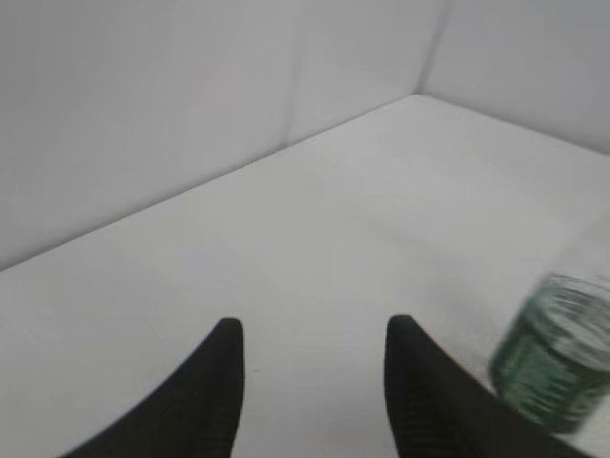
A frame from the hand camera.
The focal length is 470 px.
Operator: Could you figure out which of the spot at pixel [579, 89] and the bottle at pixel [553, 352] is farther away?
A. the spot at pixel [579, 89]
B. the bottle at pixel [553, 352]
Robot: A. the spot at pixel [579, 89]
